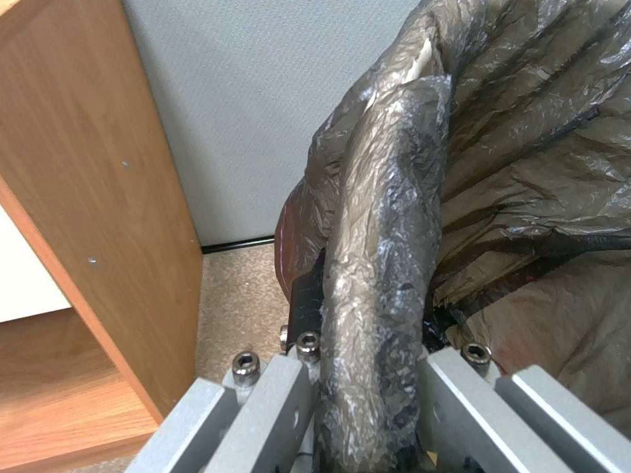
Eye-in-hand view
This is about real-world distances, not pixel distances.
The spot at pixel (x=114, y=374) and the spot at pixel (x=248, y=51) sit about 36.5 centimetres from each other.
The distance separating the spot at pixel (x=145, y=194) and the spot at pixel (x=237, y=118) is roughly 15.5 centimetres.
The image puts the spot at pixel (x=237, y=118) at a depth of 49.2 centimetres.
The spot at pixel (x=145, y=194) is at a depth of 40.8 centimetres.
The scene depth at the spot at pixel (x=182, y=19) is 41.2 centimetres.
